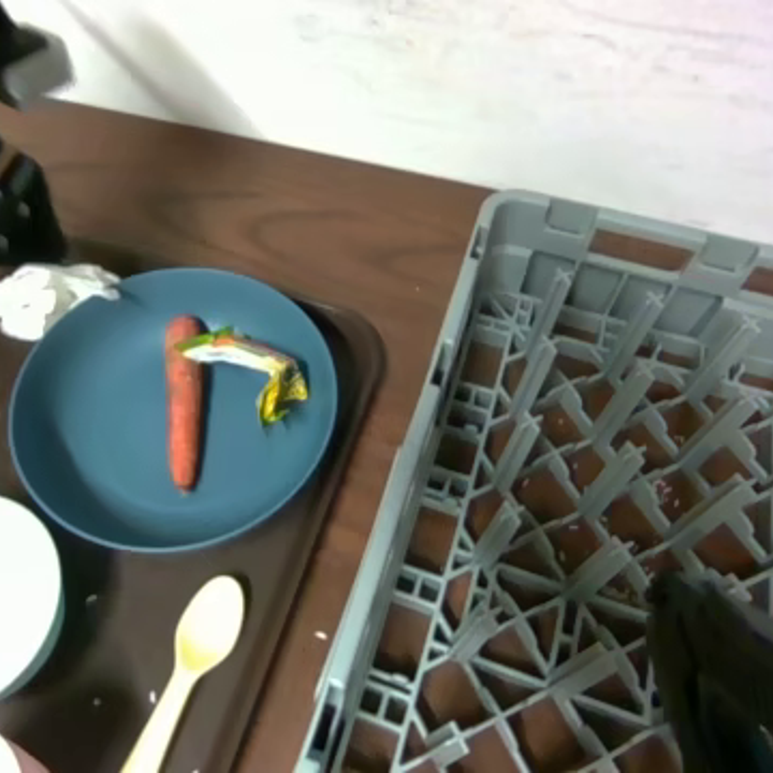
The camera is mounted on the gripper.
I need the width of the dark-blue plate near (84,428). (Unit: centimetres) 20.4
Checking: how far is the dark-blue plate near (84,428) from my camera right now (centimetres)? 46.4
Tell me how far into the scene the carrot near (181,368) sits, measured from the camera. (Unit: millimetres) 461
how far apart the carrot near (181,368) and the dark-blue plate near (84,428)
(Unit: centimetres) 7.6
